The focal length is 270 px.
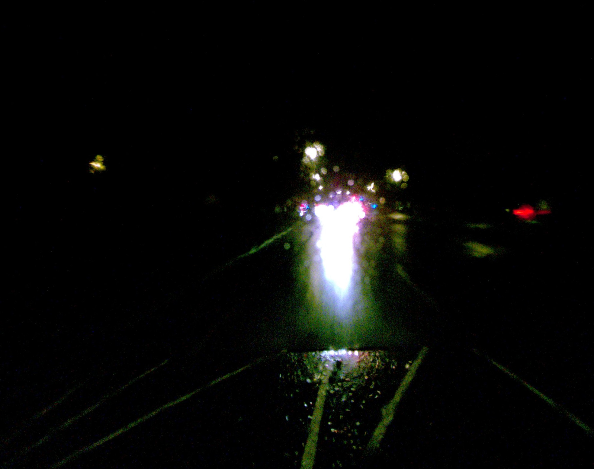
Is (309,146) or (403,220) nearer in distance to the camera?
(309,146)

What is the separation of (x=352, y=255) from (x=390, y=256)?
1299mm

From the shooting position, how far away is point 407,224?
20358 mm

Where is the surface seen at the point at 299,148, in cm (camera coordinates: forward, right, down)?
(1905, 24, -604)

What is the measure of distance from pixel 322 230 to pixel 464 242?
33.9ft

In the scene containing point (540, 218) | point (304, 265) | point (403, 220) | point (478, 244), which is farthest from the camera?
point (403, 220)

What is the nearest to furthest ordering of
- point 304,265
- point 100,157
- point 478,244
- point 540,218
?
1. point 304,265
2. point 478,244
3. point 540,218
4. point 100,157

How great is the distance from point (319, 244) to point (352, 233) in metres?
4.80

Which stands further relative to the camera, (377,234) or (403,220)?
(403,220)

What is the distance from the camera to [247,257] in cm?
989

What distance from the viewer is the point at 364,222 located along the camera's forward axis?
2608 centimetres

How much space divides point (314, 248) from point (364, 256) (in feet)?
9.38

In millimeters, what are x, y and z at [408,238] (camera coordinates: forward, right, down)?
(12901, 5489, 240)

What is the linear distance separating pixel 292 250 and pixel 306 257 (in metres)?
1.84

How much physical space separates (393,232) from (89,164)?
18.6 m

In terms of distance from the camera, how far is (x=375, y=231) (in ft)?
57.1

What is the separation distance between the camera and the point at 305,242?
13677mm

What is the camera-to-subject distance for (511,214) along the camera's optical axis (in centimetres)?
1634

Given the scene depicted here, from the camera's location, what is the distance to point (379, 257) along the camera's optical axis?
8760 millimetres

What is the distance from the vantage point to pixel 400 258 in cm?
842

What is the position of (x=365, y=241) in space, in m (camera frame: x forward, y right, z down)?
(12.75, 3.30, 0.35)

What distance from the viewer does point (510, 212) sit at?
16.3m

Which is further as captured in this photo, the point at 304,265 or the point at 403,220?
the point at 403,220
